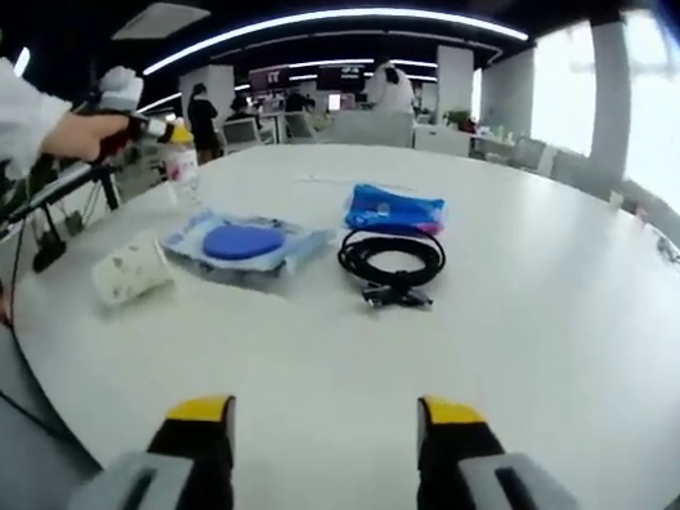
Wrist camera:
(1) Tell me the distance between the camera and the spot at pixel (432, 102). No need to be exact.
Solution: 4889 mm
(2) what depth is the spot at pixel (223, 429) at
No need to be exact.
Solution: 70 mm
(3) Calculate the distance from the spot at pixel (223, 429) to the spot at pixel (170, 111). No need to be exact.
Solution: 6638 mm
